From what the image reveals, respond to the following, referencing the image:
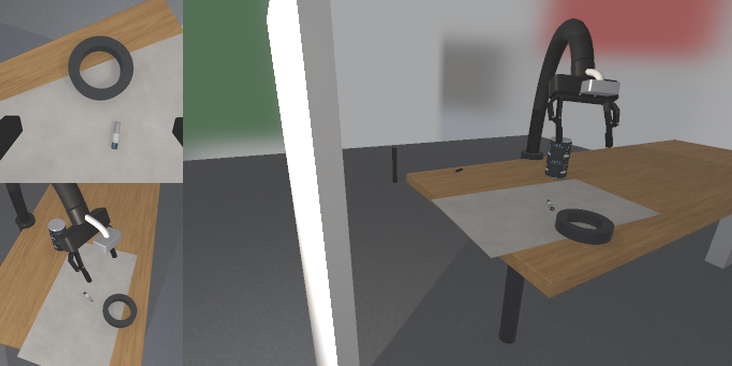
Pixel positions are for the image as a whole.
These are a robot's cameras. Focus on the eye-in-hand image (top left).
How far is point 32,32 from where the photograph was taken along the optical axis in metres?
1.259

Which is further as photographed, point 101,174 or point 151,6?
point 151,6

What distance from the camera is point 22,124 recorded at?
25.9 centimetres

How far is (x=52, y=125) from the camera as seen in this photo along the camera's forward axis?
26.0 centimetres

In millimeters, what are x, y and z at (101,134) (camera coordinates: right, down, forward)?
(18, 75, 258)

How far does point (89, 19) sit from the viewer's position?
1.287m

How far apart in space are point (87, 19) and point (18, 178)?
1292 mm

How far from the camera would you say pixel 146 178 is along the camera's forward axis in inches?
9.80

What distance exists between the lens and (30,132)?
257 mm

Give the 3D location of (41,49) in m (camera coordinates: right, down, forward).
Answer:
(-0.093, -0.078, 0.280)

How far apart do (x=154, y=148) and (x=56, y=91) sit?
20.0cm

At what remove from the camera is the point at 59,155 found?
252 millimetres

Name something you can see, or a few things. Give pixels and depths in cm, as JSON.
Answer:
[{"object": "battery", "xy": [115, 135], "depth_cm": 24.8}]

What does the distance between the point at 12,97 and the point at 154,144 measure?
0.263 metres

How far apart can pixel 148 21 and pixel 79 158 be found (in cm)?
29.0

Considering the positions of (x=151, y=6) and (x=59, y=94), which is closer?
(x=59, y=94)

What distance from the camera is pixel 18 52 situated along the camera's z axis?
123.2 centimetres
